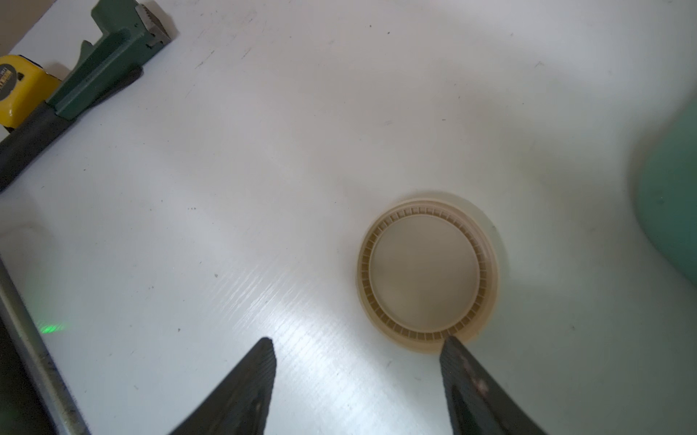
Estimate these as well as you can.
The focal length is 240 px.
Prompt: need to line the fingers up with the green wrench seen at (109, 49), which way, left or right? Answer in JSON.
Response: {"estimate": "left"}

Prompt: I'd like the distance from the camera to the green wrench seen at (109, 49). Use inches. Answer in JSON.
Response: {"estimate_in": 8.5}

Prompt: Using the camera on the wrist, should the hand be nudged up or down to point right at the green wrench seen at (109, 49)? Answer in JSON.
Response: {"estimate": "up"}

